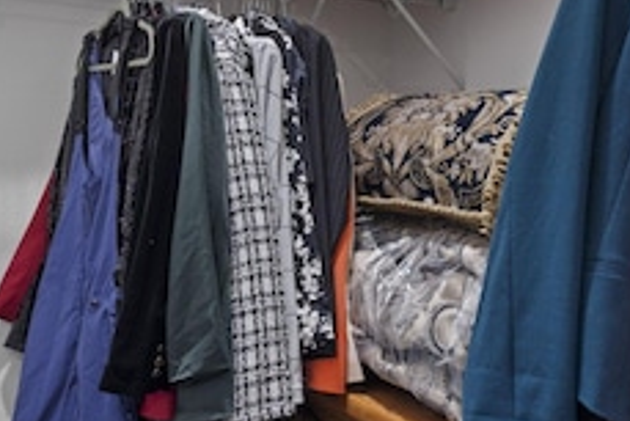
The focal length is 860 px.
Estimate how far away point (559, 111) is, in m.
0.82
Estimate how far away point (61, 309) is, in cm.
139.0
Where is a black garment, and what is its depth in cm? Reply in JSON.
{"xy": [149, 218], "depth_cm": 129.2}
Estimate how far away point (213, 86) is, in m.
1.36
